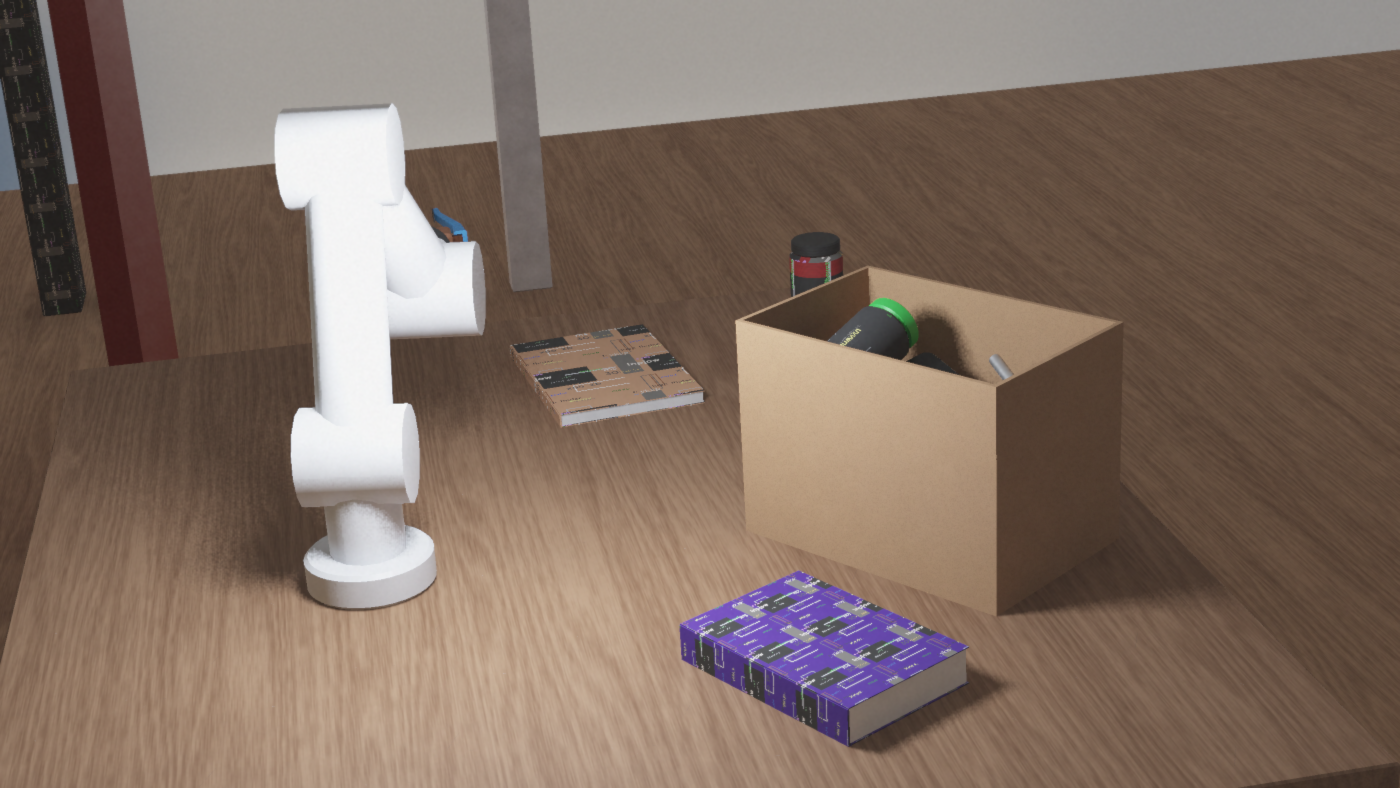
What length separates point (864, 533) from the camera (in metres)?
1.930

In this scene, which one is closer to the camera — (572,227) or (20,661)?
(20,661)

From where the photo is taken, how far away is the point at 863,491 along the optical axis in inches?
75.38

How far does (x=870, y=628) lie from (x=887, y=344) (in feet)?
1.056

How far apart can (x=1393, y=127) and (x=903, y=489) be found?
4.723m

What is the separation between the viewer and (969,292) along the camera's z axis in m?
2.009

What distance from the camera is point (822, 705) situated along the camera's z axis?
1667 millimetres

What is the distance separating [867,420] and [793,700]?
0.304 metres

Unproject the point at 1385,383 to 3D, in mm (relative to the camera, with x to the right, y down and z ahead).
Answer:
(1414, -22, 4271)

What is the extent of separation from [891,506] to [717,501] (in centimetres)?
26.7

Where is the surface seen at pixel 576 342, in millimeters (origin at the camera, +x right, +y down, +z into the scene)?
(-151, -63, 2533)

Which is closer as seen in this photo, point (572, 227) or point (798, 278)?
point (798, 278)

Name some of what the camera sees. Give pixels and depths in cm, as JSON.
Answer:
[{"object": "book", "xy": [824, 656], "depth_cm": 172.5}]

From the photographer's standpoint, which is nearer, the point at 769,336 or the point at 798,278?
the point at 769,336

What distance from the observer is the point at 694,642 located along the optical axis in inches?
70.16

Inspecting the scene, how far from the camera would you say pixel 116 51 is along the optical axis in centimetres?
378.5

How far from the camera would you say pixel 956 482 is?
183.2cm

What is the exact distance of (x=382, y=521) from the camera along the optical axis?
6.322ft
